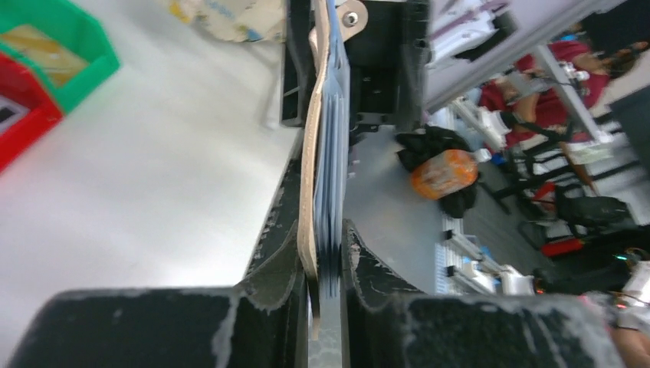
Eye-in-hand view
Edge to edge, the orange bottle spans 104 mm.
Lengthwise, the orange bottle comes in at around 209 mm.
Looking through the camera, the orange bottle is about 847 mm away.
